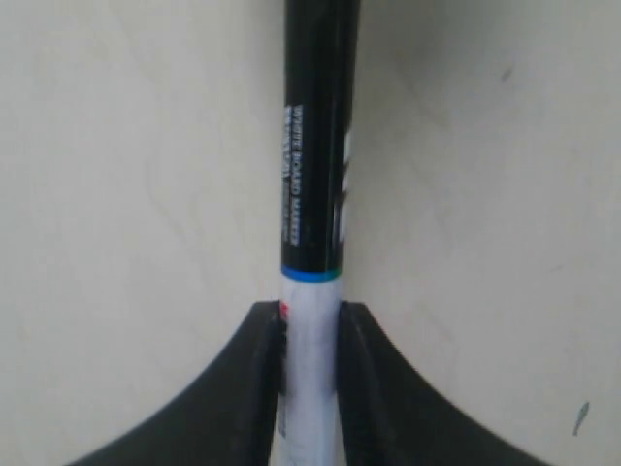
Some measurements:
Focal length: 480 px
| less depth (the spot at 440,207 vs the spot at 317,195) | The spot at 317,195 |
| sensor-to-spot at 49,131 distance | 133 mm |
| the spot at 317,195 ↔ the spot at 164,447 distance | 50 mm |
| the spot at 157,369 farther than the spot at 164,447 by | 97 mm |
| camera depth of the spot at 273,337 | 97 mm |
| camera-to-spot at 319,348 distance | 102 mm |
| estimated 3D distance, the spot at 319,348 to the spot at 440,207 | 58 mm |
